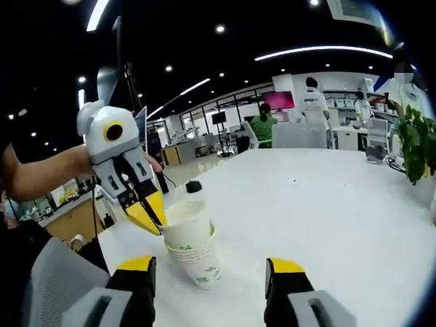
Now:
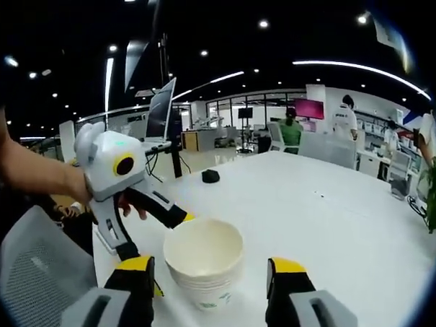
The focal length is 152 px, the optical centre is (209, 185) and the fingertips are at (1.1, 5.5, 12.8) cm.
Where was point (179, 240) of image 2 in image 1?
[174, 226]
